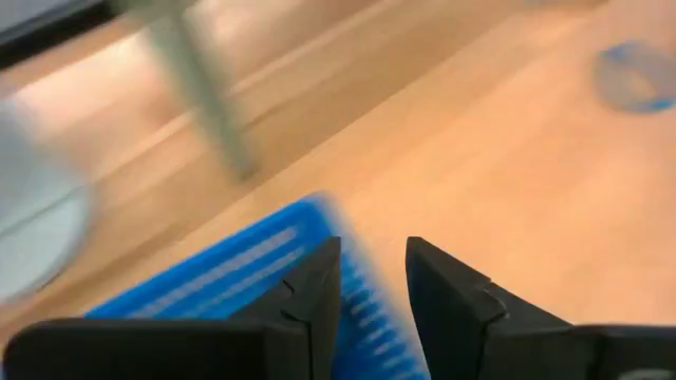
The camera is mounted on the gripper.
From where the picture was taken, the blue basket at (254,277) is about 19.3 cm away.
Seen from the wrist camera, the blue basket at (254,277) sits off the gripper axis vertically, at 5.5 cm down.
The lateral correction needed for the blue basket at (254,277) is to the left.
